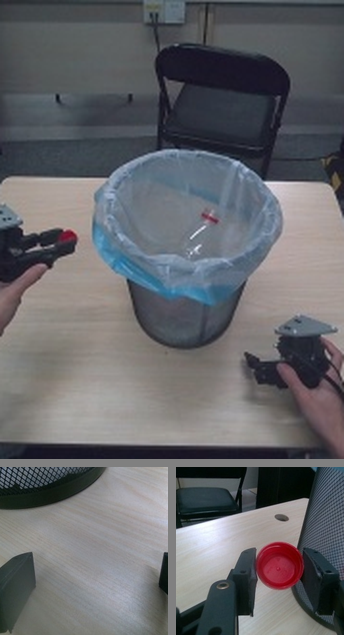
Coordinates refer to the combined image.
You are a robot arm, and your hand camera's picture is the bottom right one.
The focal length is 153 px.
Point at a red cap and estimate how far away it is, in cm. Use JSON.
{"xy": [279, 565], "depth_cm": 9.6}
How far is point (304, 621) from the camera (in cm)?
25.0
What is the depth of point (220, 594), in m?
0.063
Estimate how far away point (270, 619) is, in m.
0.245
